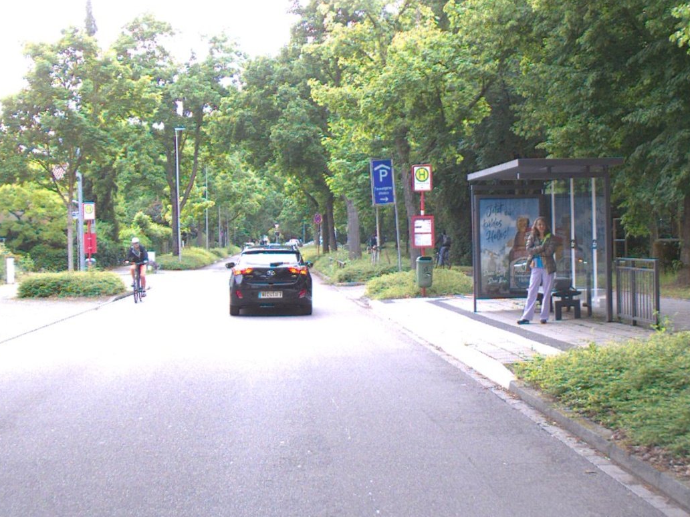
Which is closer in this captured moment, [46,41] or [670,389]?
[670,389]

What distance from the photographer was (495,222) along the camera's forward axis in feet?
66.3

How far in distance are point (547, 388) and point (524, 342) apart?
3506 mm

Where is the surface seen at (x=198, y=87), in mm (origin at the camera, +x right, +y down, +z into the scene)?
(-9163, -10214, 67640)

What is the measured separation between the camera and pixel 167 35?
7039 cm

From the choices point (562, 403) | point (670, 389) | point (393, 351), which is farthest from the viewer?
point (393, 351)

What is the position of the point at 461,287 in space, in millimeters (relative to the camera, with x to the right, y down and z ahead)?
(2880, 689, 26750)

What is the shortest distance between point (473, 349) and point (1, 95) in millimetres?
25616

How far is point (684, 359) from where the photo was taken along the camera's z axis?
817 cm

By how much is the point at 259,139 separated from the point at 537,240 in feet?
121

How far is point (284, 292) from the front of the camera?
73.7 feet

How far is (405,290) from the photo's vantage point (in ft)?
87.1

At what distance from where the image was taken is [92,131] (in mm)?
33095

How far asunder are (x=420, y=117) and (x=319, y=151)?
21392 mm

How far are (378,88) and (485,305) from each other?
8.24 meters

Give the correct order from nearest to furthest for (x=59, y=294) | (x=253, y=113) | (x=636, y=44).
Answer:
(x=636, y=44) < (x=59, y=294) < (x=253, y=113)

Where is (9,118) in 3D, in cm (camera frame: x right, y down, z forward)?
(-1027, -410, 3339)

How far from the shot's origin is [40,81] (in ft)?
115

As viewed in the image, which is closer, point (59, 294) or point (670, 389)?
point (670, 389)

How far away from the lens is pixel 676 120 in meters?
23.6

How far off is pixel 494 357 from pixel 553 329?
318cm

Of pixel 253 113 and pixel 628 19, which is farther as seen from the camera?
pixel 253 113

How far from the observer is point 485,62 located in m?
26.0
